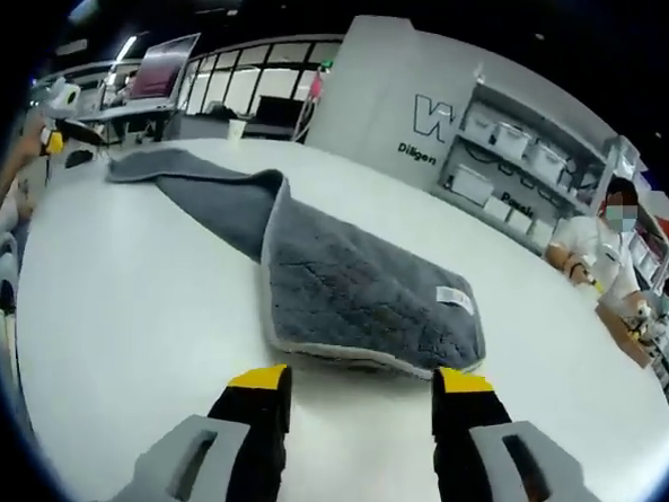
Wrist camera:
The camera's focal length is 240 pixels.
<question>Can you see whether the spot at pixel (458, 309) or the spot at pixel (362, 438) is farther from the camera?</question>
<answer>spot at pixel (458, 309)</answer>
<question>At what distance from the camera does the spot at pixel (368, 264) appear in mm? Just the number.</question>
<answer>231</answer>
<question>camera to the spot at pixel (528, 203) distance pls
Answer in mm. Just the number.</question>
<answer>1942</answer>
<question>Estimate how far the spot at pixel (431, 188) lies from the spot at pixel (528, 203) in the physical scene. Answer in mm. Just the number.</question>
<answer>1166</answer>
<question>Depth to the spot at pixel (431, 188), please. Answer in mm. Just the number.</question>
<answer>2468</answer>
